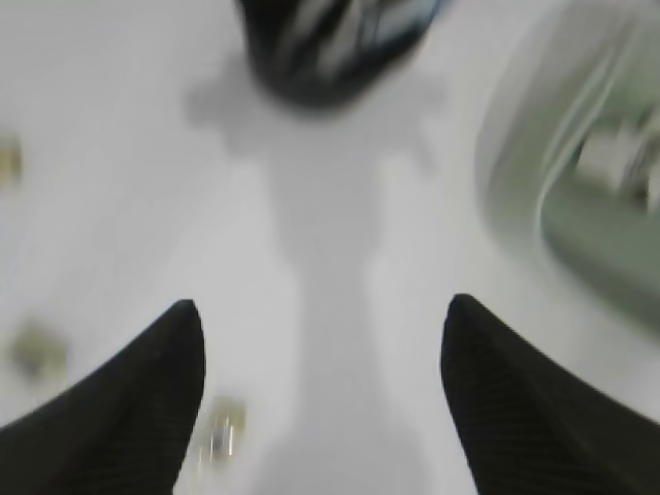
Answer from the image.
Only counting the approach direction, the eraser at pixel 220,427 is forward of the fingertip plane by 124 mm.
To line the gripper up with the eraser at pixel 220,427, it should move 61 mm to the left and 155 mm down.
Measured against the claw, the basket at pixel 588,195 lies right.
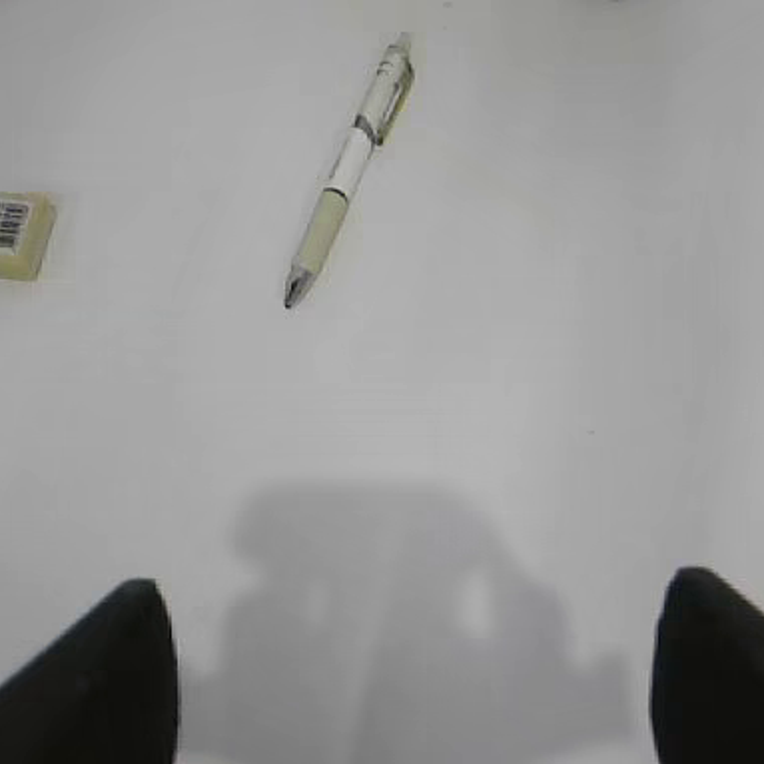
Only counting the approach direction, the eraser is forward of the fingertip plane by 270 mm.
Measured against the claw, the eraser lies left.
